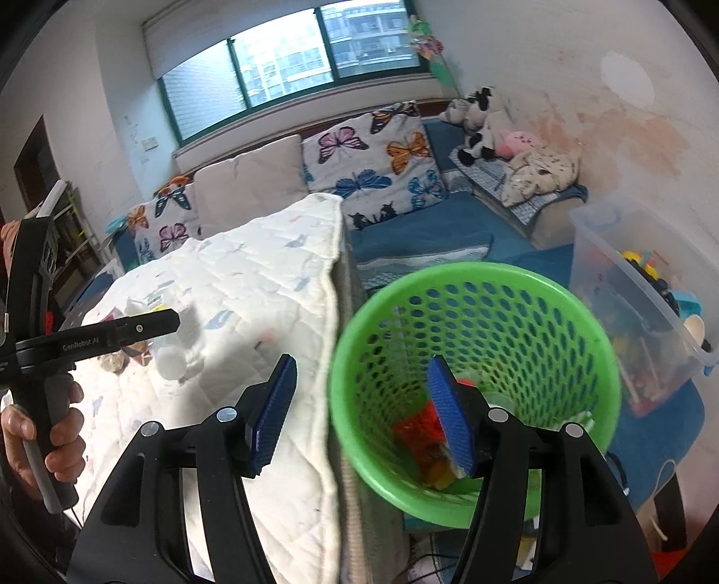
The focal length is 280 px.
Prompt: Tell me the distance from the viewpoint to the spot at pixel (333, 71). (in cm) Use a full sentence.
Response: The distance from the camera to the spot at pixel (333, 71) is 151.7 cm.

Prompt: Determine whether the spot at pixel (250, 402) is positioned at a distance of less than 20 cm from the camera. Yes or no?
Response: yes

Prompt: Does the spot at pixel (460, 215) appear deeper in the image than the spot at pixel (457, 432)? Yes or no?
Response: yes

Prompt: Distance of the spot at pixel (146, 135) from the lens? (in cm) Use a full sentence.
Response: From the viewpoint of this photo, the spot at pixel (146, 135) is 127.1 cm away.

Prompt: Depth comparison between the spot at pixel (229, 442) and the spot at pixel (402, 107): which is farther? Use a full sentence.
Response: In this photo, of the spot at pixel (229, 442) and the spot at pixel (402, 107), the more distant one is the spot at pixel (402, 107).

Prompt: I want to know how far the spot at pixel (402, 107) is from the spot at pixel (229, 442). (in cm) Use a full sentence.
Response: The real-world distance between the spot at pixel (402, 107) and the spot at pixel (229, 442) is approximately 127.7 cm.

